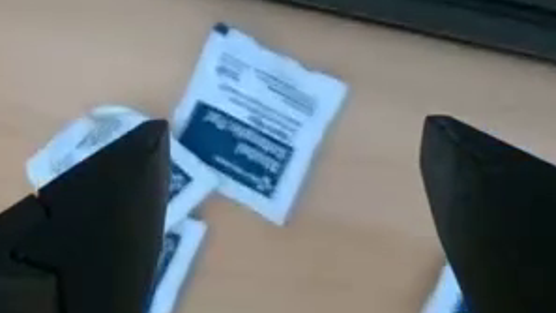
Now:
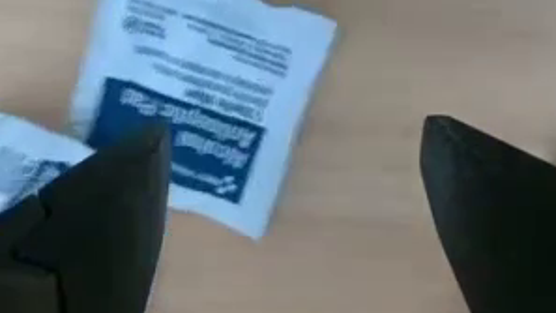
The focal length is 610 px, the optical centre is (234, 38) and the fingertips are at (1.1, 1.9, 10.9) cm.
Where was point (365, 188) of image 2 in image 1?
[359, 199]
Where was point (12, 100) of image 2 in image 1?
[136, 106]
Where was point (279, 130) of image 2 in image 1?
[302, 151]
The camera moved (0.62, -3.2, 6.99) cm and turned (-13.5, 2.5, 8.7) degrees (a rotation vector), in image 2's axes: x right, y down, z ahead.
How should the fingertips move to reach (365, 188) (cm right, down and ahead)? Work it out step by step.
Same point in image 1: (359, 199)
Lens distortion: small
Corrected for the turn = (359, 199) rotated by (13.5, -2.5, -8.7) degrees = (340, 34)
Shift in y = 34 - 188 = -154 px
Pixels from centre = 34 - 38 = -4 px
Depth = (focal length · move down - pixels from centre · move ahead) / shift = (610 · (-3.2) - (-4) · 6.99) / (-154) = (-1952 - (-27.96)) / (-154) = -1924.04 / (-154) = 12.5 cm
Right of the camera = (x - centre x) · depth / focal length = (365 - 234) · 12.5 / 610 = 2.7 cm
Down from the camera = (y - centre y) · depth / focal length = (188 - 38) · 12.5 / 610 = 3.1 cm
Offset = (right, down, depth) - fingertips = (2.7, 3.1, 12.5) - (1.1, 1.9, 10.9) = (1.6, 1.2, 1.6) cm
Between the fingers? maybe
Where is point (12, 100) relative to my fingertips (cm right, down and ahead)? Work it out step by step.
Same point in image 1: (136, 106)
Lens distortion: small
Corrected for the turn = (136, 106) rotated by (13.5, -2.5, -8.7) degrees = (109, -22)
Shift in y = -22 - 100 = -122 px
Pixels from centre = -22 - 38 = -60 px
Depth = (focal length · move down - pixels from centre · move ahead) / shift = (610 · (-3.2) - (-60) · 6.99) / (-122) = (-1952 - (-419.4)) / (-122) = -1532.6 / (-122) = 12.6 cm
Right of the camera = (x - centre x) · depth / focal length = (12 - 234) · 12.6 / 610 = -4.6 cm
Down from the camera = (y - centre y) · depth / focal length = (100 - 38) · 12.6 / 610 = 1.3 cm
Offset = (right, down, depth) - fingertips = (-4.6, 1.3, 12.6) - (1.1, 1.9, 10.9) = (-5.7, -0.6, 1.7) cm
Between the fingers? no
